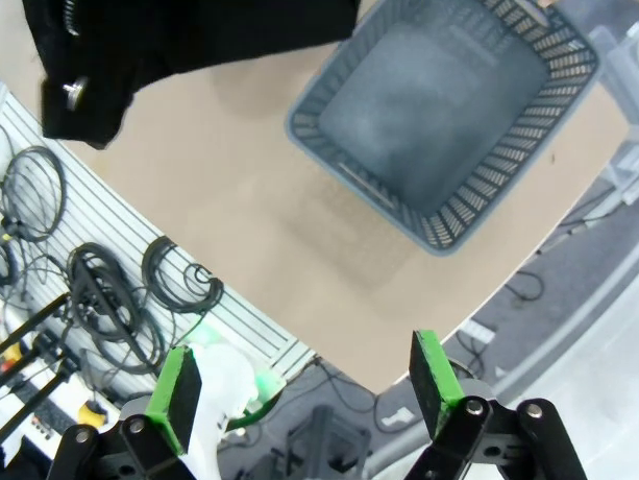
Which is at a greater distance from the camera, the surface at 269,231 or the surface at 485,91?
surface at 269,231
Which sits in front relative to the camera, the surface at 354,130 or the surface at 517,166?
surface at 517,166
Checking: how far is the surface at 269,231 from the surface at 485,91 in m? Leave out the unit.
0.351
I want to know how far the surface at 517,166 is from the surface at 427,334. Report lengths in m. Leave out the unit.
0.306
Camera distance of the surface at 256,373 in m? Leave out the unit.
0.775
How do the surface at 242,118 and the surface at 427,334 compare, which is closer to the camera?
surface at 427,334
